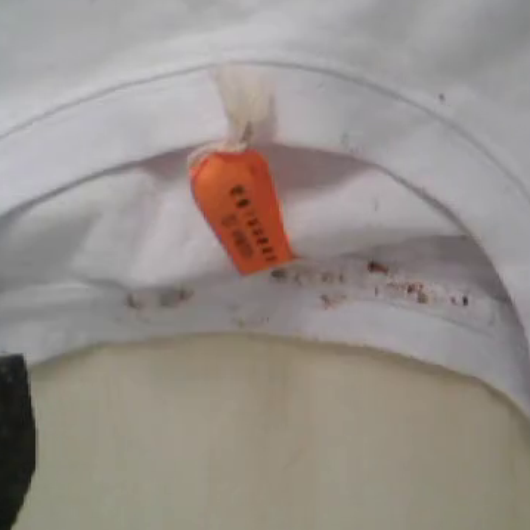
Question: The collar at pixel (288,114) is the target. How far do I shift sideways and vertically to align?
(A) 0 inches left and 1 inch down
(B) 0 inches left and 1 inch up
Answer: (B)

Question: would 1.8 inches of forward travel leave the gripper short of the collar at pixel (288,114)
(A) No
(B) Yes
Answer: (B)

